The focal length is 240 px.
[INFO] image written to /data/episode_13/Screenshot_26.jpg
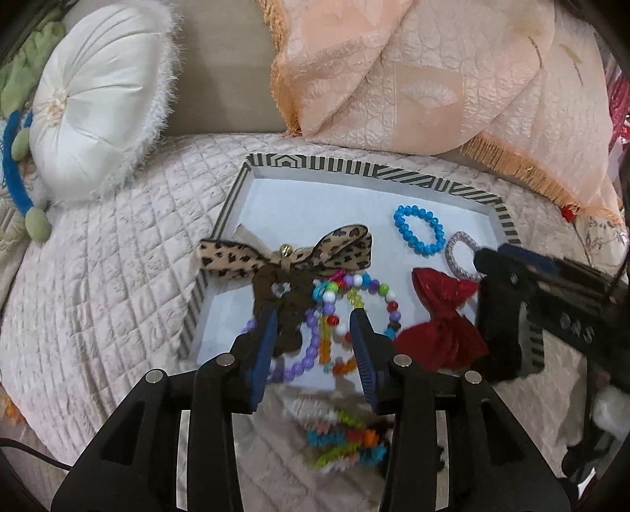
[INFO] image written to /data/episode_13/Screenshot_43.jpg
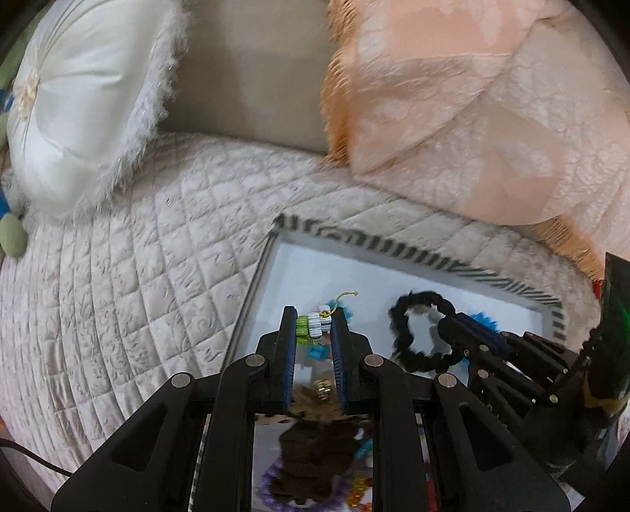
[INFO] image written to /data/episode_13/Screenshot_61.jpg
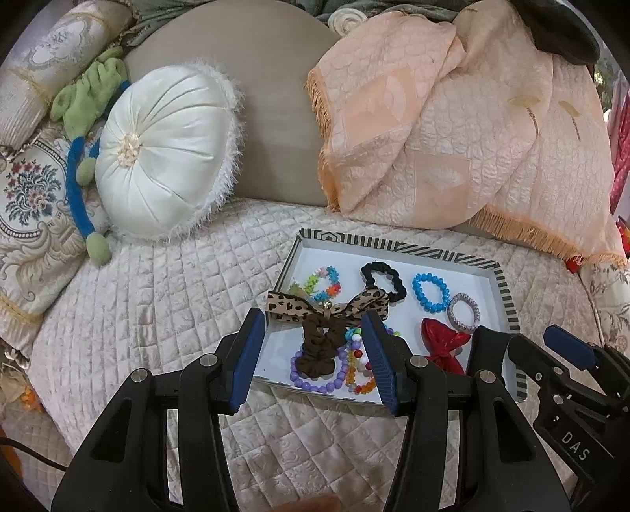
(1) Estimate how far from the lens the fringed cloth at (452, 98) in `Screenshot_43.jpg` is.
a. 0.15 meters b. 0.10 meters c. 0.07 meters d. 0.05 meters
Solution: a.
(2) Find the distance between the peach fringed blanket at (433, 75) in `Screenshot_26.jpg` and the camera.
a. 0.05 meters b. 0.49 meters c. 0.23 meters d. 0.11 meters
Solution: c.
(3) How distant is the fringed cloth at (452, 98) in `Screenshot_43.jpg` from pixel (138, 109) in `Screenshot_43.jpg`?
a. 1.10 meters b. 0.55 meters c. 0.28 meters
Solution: c.
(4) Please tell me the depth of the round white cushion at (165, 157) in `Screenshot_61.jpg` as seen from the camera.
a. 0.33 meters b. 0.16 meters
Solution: a.
